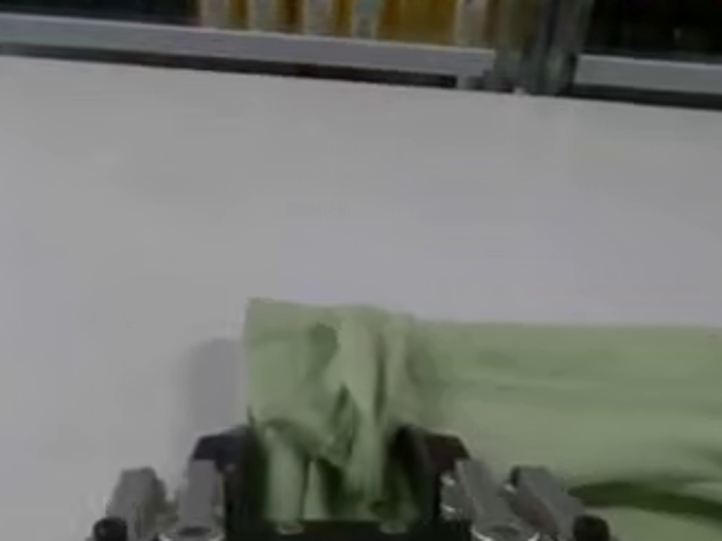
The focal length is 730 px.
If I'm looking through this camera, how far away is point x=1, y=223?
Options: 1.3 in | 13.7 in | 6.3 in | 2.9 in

13.7 in

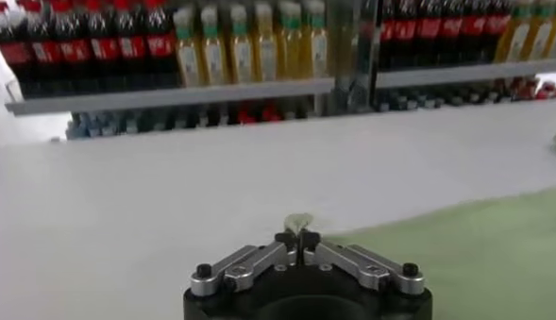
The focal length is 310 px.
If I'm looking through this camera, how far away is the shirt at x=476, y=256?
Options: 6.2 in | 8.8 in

8.8 in

